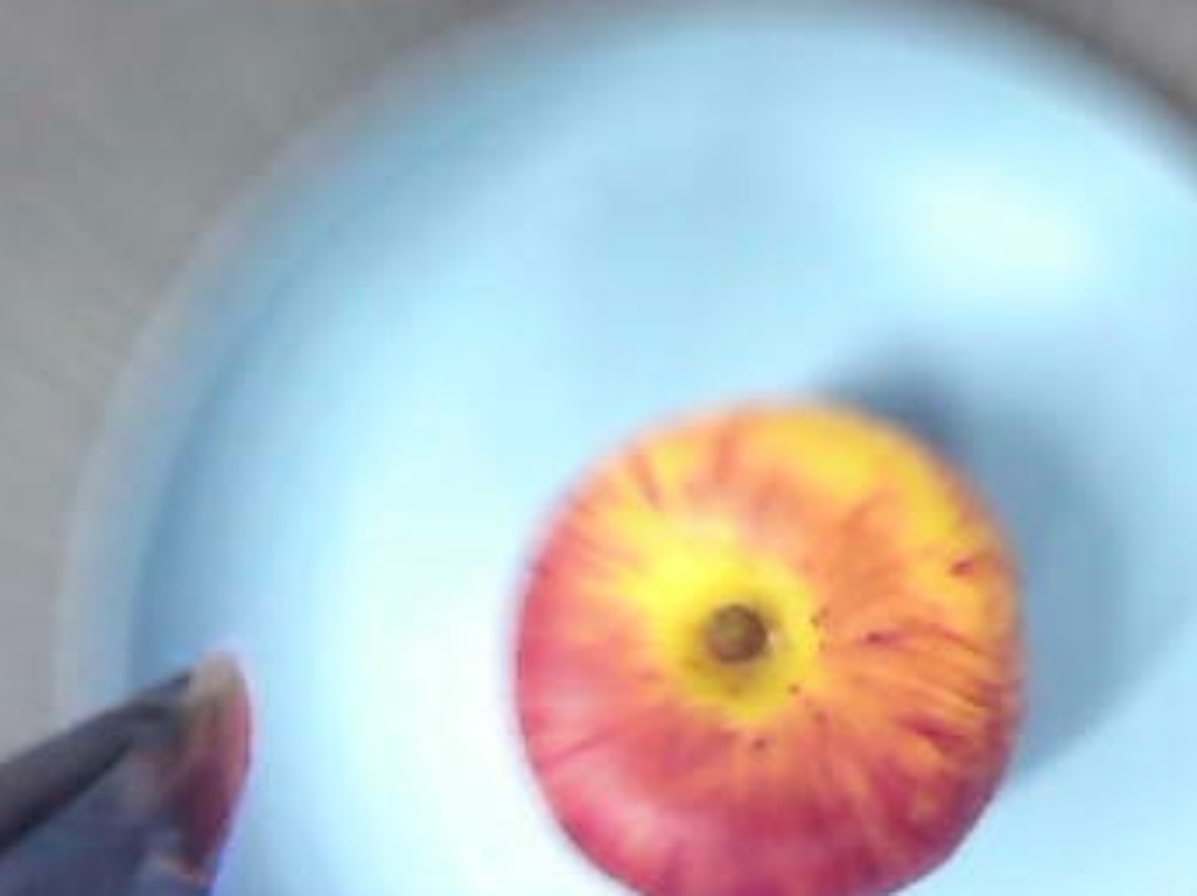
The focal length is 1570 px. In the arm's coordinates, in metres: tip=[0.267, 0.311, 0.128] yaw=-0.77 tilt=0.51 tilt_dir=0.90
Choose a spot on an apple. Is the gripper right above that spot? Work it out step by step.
Apple: at (764, 677)
Spot straight below the gripper: (841, 657)
Offset right in the image: about -0.008 m
Offset up in the image: about -0.001 m
Image right, in the arm's axes = (cos(yaw), sin(yaw)) = (cos(-0.77), sin(-0.77)) = (0.718, -0.696)
Image up, in the arm's axes = (-sin(yaw), cos(yaw)) = (0.696, 0.718)
Move = offset right * image right + offset up * image up = -0.008 * (0.718, -0.696) + (-0.001) * (0.696, 0.718) = (-0.006, 0.005) m
Goal = tip + move = (0.267, 0.311) + (-0.006, 0.005) = (0.261, 0.316) m
Length of the move = sqrt((-0.006)^2 + 0.005^2) = 0.008 m
Lined up (within 0.02 m)? 0.008 < 0.02, so yes
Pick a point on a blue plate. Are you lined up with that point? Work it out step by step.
Blue plate: at (617, 215)
Spot straight below the gripper: (841, 657)
Offset right in the image: about -0.036 m
Offset up in the image: about 0.070 m
Image right, in the arm's axes = (cos(yaw), sin(yaw)) = (cos(-0.77), sin(-0.77)) = (0.718, -0.696)
Image up, in the arm's axes = (-sin(yaw), cos(yaw)) = (0.696, 0.718)
Move = offset right * image right + offset up * image up = -0.036 * (0.718, -0.696) + 0.070 * (0.696, 0.718) = (0.023, 0.075) m
Goal = tip + move = (0.267, 0.311) + (0.023, 0.075) = (0.290, 0.386) m
Length of the move = sqrt(0.023^2 + 0.075^2) = 0.078 m
Lined up (within 0.02 m)? 0.078 >= 0.02, so no
